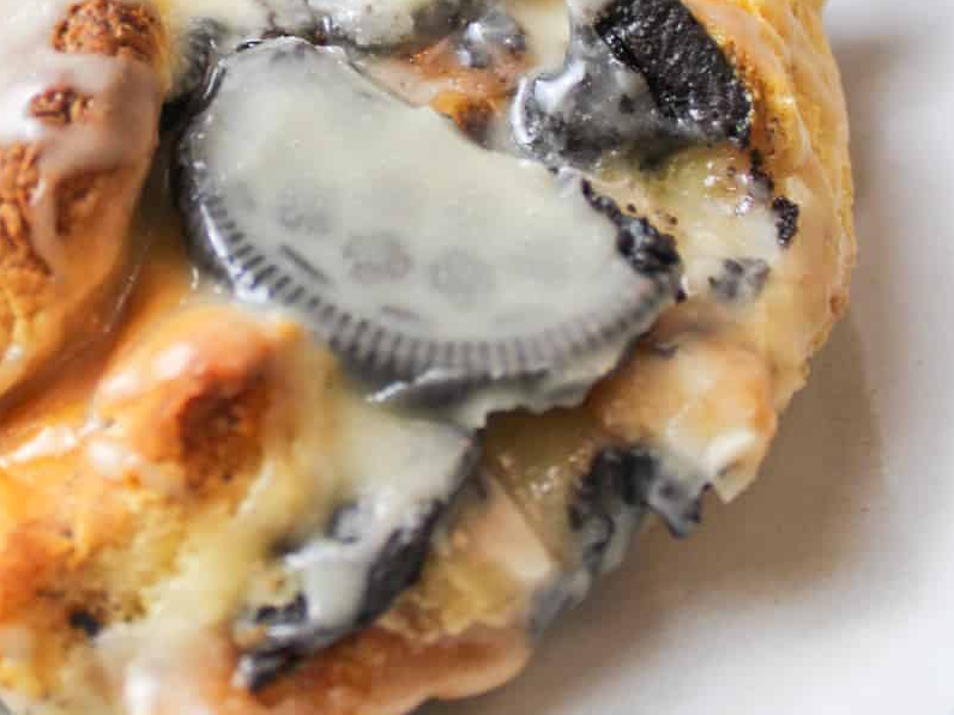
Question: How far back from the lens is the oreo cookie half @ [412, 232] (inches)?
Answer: Looks like 10.3 inches.

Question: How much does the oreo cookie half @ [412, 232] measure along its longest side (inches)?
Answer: I'd say 1.7 inches.

